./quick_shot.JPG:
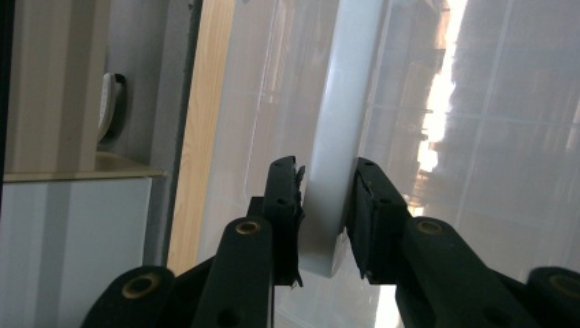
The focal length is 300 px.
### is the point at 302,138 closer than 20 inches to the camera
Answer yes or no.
Yes.

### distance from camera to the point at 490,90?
About 9.8 inches.

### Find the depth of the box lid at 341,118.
About 3.4 inches.

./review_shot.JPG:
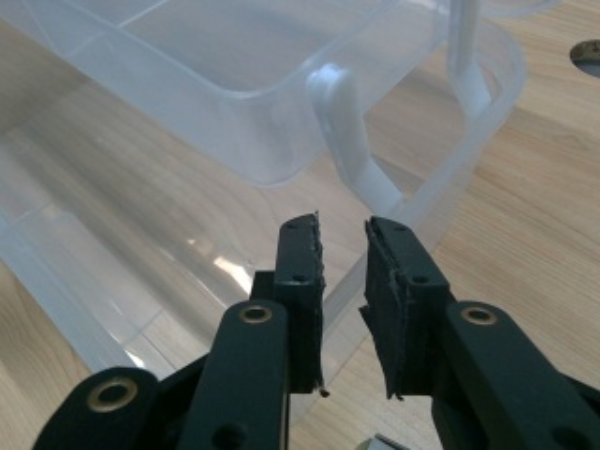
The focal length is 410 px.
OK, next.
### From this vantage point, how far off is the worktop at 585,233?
About 8.8 inches.

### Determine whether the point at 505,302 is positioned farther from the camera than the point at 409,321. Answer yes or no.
Yes.

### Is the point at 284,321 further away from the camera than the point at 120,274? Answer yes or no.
No.

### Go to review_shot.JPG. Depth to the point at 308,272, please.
About 3.2 inches.

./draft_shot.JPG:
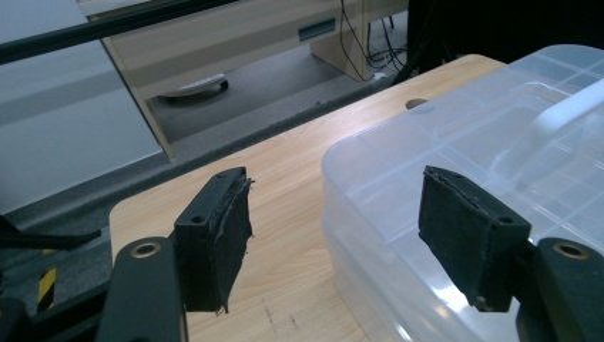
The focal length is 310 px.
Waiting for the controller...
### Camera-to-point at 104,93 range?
About 47.5 inches.

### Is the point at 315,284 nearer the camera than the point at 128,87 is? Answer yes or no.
Yes.

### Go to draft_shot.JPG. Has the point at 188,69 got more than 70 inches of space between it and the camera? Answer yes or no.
No.

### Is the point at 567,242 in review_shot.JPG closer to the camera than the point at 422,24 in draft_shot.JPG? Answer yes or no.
Yes.

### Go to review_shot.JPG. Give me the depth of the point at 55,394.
About 7.9 inches.

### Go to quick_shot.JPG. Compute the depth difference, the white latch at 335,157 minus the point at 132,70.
About -63.0 inches.

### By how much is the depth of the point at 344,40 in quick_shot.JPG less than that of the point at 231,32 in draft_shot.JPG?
50.0 inches.

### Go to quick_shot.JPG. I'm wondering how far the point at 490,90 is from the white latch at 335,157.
About 9.1 inches.

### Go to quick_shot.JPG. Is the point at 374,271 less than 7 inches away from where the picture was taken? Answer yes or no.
Yes.

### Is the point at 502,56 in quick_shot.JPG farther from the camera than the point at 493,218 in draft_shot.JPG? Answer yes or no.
Yes.

